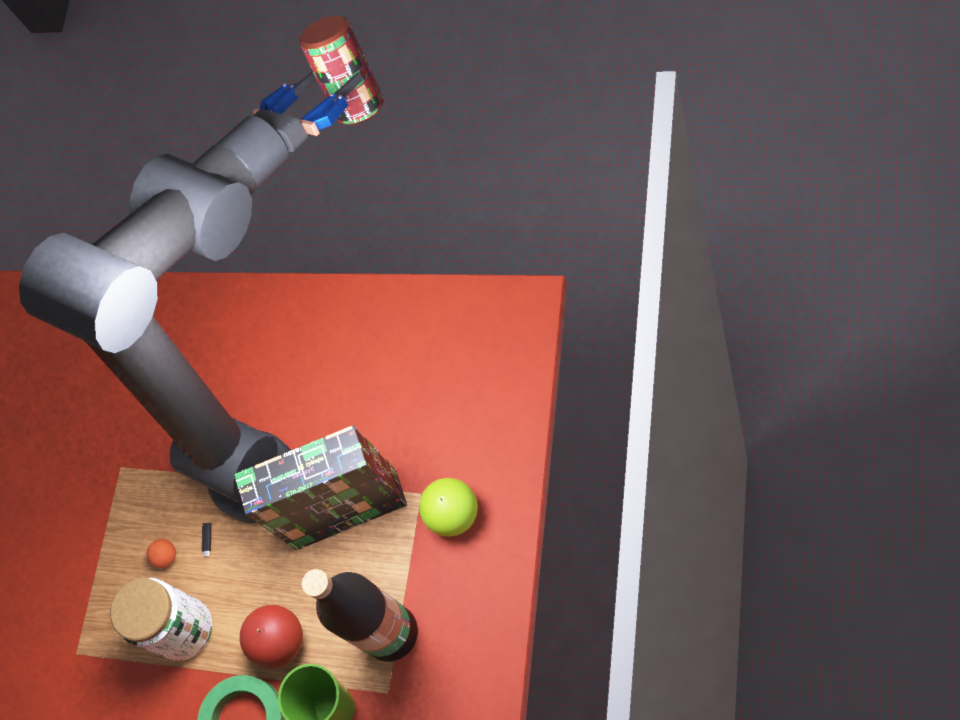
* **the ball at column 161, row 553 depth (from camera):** 1.96m
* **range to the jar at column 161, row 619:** 1.81m
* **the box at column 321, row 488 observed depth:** 1.79m
